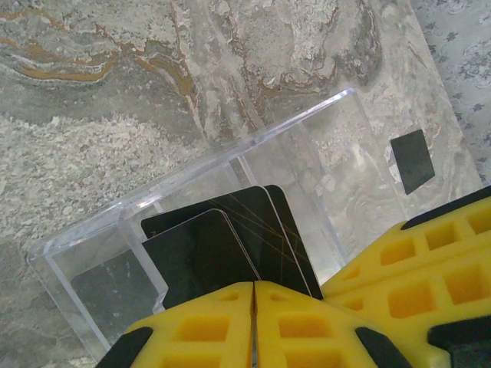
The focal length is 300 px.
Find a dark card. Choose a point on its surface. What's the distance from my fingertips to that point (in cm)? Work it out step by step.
Where the fingertips would meet: at (253, 297), depth ≈ 9.3 cm
Dark card: at (200, 257), depth ≈ 9.0 cm
Forward = object depth − fingertip depth = 9.0 − 9.3 = -0.3 cm
Right of the fingertips ≈ -1.6 cm
Down from the fingertips ≈ -1.3 cm
Distance = √(forward² + right² + down²) = √((-0.3)² + (-1.6)² + (-1.3)²) = 2.1 cm
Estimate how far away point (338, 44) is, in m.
0.251
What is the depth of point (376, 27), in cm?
30.5
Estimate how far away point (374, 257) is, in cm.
8.9
